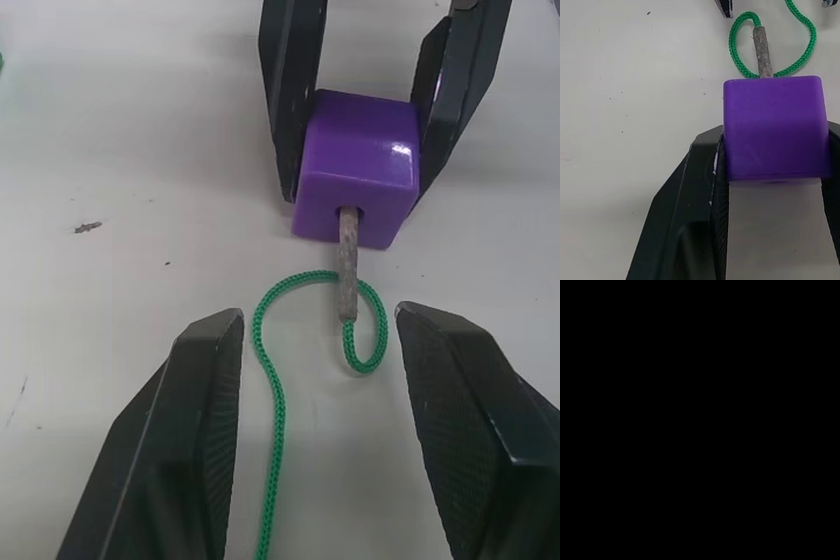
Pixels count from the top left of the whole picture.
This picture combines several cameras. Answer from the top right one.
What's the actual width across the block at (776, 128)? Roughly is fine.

around 3 cm

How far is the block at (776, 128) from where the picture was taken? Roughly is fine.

around 8 cm

